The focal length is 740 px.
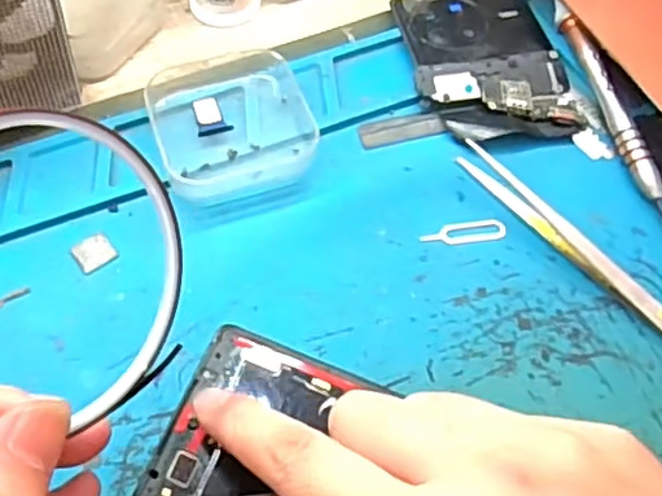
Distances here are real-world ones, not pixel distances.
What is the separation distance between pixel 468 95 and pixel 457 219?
6.0cm

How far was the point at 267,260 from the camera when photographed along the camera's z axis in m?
0.28

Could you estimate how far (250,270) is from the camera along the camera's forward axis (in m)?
0.28

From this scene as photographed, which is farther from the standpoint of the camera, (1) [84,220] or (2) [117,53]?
(2) [117,53]

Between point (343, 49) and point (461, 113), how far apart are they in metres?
0.06

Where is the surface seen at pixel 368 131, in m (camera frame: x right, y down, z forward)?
(0.015, -0.050, 0.314)

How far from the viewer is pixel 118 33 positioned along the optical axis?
32.6cm

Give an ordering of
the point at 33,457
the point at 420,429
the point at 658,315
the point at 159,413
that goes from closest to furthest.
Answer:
the point at 33,457, the point at 420,429, the point at 159,413, the point at 658,315

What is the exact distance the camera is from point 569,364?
10.64 inches

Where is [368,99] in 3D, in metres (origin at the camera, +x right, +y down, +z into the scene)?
(0.015, -0.065, 0.321)

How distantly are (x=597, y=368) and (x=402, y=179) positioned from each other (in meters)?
0.10

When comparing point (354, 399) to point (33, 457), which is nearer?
point (33, 457)

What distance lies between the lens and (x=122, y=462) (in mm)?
237

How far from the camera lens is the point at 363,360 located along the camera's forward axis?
0.864ft

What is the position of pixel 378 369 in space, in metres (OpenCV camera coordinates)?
(0.015, 0.041, 0.263)

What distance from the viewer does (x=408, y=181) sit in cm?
30.3

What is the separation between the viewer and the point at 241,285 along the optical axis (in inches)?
10.75

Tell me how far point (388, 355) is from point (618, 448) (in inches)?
3.38

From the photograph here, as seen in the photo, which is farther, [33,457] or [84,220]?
[84,220]

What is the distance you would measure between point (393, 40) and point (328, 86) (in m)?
0.04

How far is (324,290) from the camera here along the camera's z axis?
0.28 metres

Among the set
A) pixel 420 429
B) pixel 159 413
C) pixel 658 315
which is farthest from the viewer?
pixel 658 315

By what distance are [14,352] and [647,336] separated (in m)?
0.22
